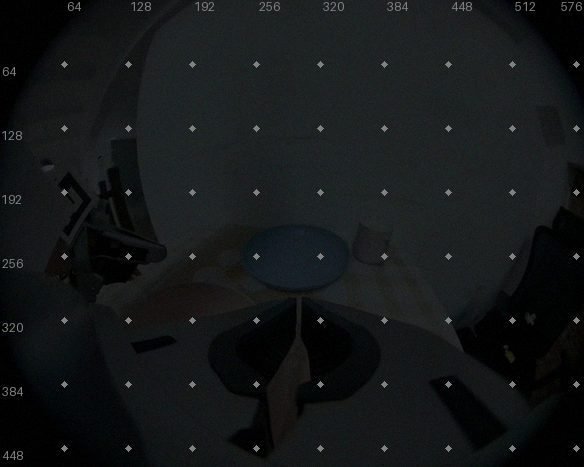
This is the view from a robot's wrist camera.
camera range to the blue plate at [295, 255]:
13.1 inches
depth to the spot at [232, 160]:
16.0 inches
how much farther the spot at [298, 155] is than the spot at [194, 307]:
8.0 inches
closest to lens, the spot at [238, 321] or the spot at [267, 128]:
the spot at [238, 321]
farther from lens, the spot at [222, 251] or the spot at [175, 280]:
the spot at [222, 251]
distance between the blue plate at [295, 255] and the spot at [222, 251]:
7.9 inches
